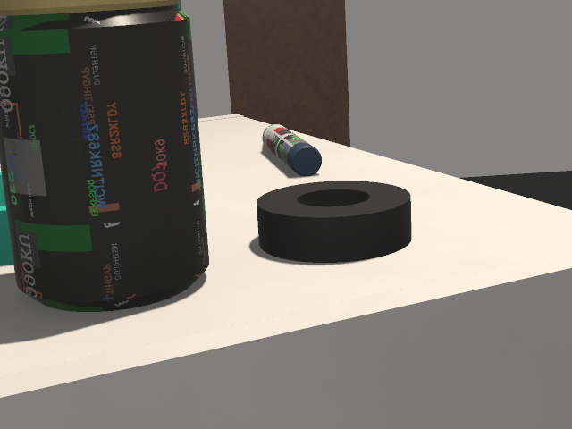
**How far off is the surface at (35, 13) from whoever took this picture in m? Return JSON.**
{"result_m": 0.303}

**Checking: how far is the marker at (292, 150) from my camera right now in m? Return JSON.**
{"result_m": 0.532}

**Please estimate how far the marker at (292, 150) lies from the surface at (553, 361). Report lengths in m. Return JSON.**
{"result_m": 0.226}

